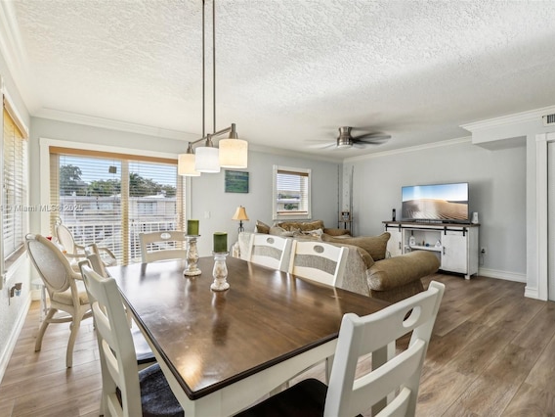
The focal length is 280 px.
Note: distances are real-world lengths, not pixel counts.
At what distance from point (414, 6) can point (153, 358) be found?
245cm

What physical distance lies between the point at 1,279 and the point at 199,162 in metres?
1.68

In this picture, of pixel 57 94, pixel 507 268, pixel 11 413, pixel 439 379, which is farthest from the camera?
pixel 507 268

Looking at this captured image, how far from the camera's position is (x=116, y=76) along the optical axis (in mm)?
2601

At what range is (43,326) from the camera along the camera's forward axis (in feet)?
7.40

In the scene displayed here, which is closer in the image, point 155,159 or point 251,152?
point 155,159

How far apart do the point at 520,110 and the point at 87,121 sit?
5.53 meters

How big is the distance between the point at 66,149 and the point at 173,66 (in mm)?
2222

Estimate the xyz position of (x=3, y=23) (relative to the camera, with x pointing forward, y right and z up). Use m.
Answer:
(1.78, -1.75, 1.18)

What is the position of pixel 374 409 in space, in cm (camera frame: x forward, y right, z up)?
(124, 42, -87)

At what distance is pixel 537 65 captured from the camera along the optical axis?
8.16 feet

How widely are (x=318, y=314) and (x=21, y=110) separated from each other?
3634mm

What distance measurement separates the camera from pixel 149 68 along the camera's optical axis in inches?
96.4

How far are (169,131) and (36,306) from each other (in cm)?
284

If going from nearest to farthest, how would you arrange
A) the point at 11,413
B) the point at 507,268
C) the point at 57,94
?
1. the point at 11,413
2. the point at 57,94
3. the point at 507,268

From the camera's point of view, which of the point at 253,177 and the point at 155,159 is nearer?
the point at 155,159

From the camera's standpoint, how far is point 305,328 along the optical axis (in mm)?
1002

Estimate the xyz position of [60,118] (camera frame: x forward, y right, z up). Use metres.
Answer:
(3.56, -2.77, 1.14)

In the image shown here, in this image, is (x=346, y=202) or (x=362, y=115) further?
(x=346, y=202)

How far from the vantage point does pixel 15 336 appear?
2420mm

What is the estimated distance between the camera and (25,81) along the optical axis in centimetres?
262

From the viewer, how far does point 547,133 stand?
3584 millimetres

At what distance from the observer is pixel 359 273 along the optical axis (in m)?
2.62
